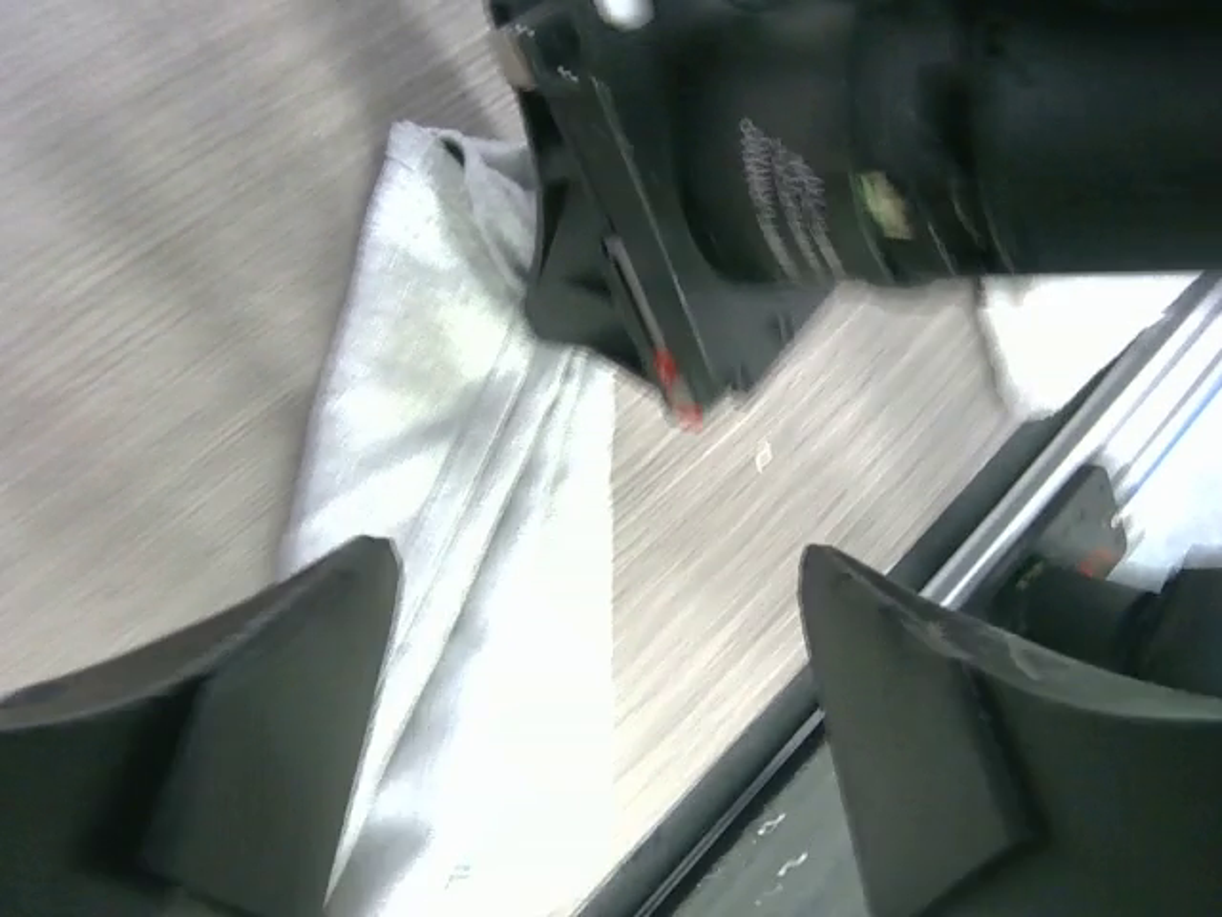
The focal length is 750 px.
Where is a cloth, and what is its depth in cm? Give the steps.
Position in the image: (461, 434)
Edge pixels: (293, 520), (610, 520)
Size in the image = 610 - 293 = 317 px
Actual size ≈ 11.2 cm
Distance = focal length · actual size / size in the image = 750 · 11.2 / 317 = 26.5 cm
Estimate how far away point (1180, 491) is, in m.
0.491
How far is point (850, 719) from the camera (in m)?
0.119
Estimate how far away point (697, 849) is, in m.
0.331
